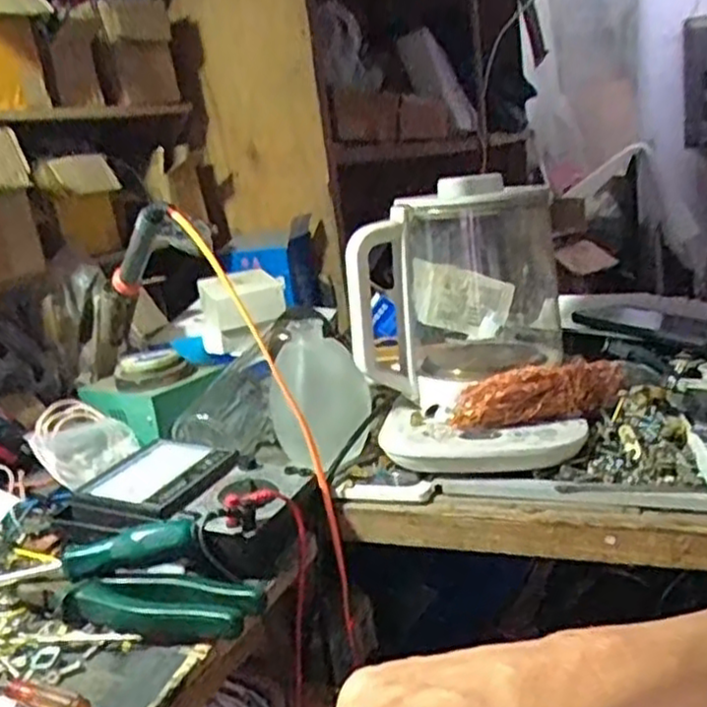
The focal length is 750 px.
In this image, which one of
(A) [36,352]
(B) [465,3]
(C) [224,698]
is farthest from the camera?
(B) [465,3]

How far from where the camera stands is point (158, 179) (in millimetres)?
1053

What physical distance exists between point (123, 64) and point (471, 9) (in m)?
0.785

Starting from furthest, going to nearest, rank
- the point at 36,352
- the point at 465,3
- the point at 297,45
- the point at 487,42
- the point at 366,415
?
the point at 487,42 > the point at 465,3 > the point at 297,45 > the point at 36,352 > the point at 366,415

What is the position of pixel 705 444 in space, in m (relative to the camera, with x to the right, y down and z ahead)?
(0.251, 0.065, 0.531)

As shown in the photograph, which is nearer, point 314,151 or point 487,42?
point 314,151

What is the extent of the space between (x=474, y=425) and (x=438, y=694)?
0.350m

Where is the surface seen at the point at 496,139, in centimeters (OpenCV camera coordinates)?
(33.1, -49.5, 172.3)

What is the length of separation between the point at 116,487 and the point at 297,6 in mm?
736

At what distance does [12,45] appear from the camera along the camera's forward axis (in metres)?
0.827

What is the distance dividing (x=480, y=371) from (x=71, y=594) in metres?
0.375

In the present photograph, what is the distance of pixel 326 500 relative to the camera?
0.599 m

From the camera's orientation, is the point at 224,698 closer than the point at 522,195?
Yes

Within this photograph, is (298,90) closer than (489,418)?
No

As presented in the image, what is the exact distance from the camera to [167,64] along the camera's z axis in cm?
102.3

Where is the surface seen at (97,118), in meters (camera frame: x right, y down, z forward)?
(-0.324, -0.298, 0.947)

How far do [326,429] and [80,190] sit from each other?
0.483 metres

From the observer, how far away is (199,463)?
60.7 cm

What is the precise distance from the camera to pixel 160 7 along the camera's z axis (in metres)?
1.001

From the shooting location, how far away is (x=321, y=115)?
1062 millimetres

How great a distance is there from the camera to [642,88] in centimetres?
253.7

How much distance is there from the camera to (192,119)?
109.1cm

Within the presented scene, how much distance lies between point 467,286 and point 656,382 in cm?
23.3
